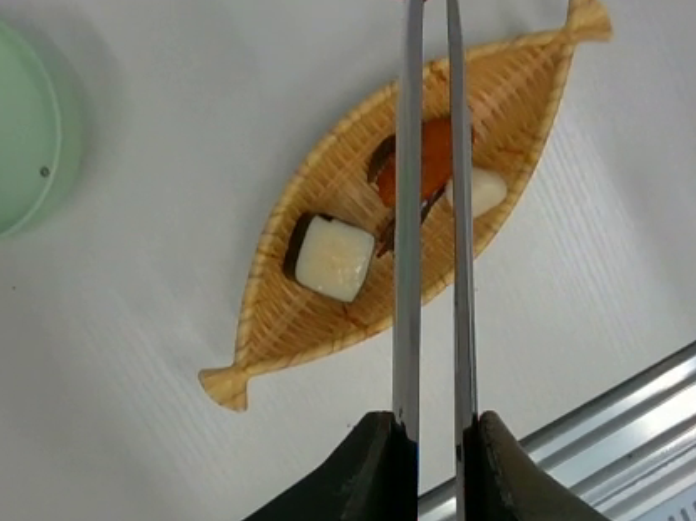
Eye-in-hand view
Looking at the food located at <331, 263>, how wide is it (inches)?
About 1.7 inches
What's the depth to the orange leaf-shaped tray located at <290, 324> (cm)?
About 38.1 centimetres
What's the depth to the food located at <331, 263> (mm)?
About 362 millimetres
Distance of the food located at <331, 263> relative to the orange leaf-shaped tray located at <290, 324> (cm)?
About 4.6 centimetres
